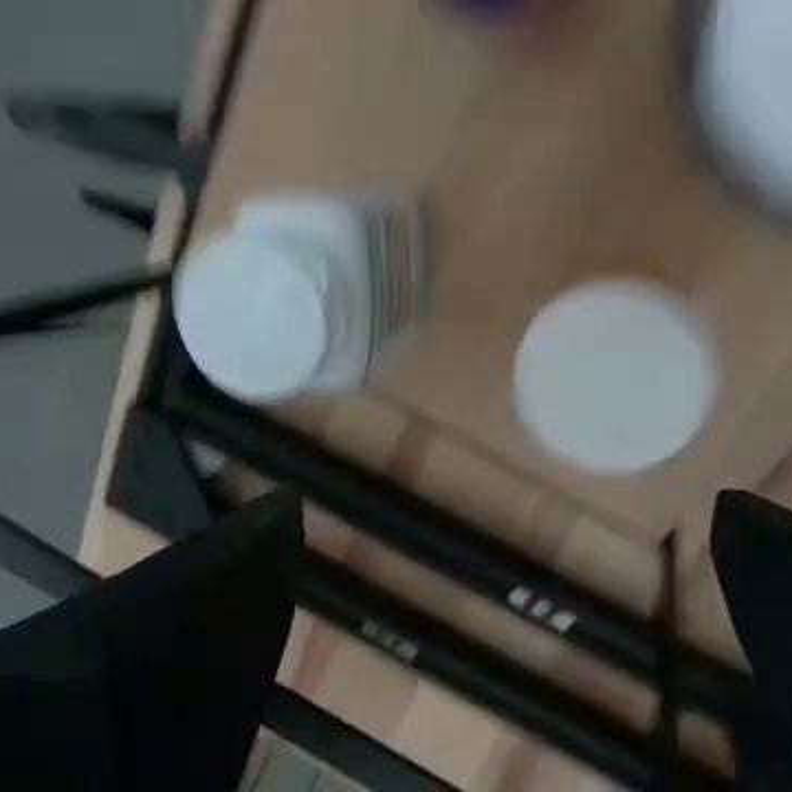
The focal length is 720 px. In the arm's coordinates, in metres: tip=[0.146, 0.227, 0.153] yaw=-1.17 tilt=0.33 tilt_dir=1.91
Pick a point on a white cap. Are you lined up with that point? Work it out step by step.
White cap: pixel (617, 372)
Where the gripper would land: (585, 411)
Error right in the picture ≈ 0.006 m
Error up in the picture ≈ 0.009 m
Picture right, in the arm's axes = (cos(yaw), sin(yaw)) = (cos(-1.17), sin(-1.17)) = (0.390, -0.921)
Picture up, in the arm's axes = (-sin(yaw), cos(yaw)) = (0.921, 0.390)
Move = error right × picture right + error up × picture up = 0.006 × (0.390, -0.921) + 0.009 × (0.921, 0.390) = (0.011, -0.002) m
New position = tip + move = (0.146, 0.227) + (0.011, -0.002) = (0.157, 0.225) m
Distance to move = √(0.011² + (-0.002)²) = 0.011 m
Lined up (within 0.02 m)? 0.011 < 0.02, so yes
